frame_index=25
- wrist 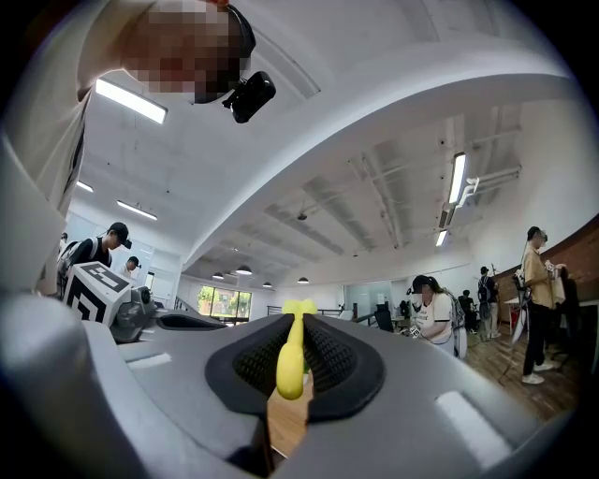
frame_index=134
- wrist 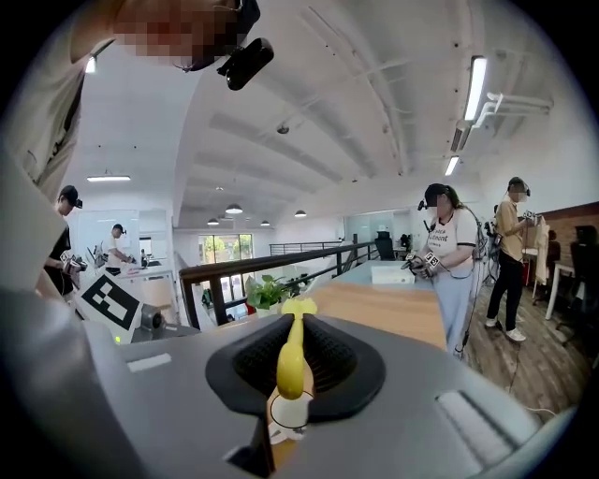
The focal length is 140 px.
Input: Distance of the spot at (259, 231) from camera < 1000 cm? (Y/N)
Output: Y
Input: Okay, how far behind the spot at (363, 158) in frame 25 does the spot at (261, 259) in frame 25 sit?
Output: Approx. 454 cm
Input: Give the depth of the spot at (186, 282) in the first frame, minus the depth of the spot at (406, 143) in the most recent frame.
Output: 302 cm
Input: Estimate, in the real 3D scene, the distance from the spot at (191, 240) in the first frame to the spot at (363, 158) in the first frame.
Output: Approx. 567 cm
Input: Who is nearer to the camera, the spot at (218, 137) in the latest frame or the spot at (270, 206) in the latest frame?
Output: The spot at (218, 137) in the latest frame
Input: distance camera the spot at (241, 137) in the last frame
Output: Approx. 260 cm
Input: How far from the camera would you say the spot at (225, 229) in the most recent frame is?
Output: Approx. 601 cm
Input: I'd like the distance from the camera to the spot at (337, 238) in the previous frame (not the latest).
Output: Approx. 505 cm
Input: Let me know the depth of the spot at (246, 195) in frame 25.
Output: Approx. 131 cm
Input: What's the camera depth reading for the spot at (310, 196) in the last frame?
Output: Approx. 636 cm
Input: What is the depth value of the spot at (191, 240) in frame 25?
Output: Approx. 443 cm
